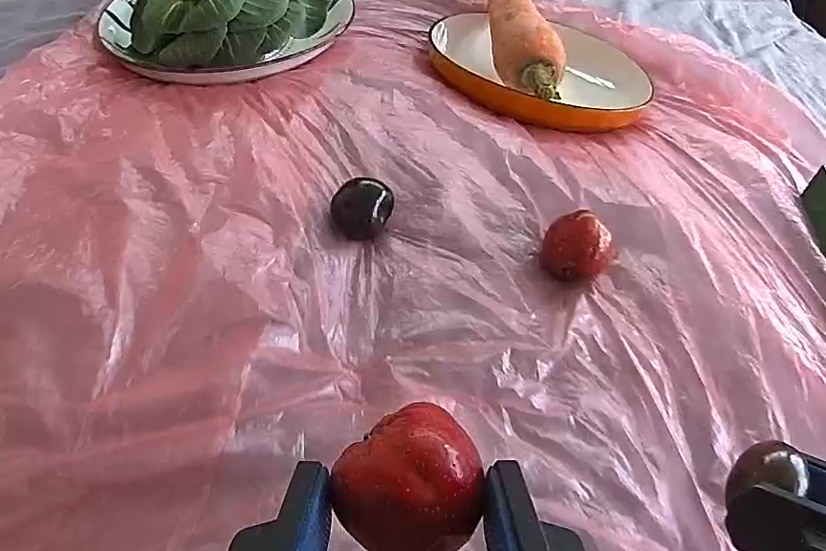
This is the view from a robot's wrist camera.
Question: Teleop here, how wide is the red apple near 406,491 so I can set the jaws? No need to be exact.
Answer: 3 centimeters

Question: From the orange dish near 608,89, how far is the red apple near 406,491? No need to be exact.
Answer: 39 centimeters

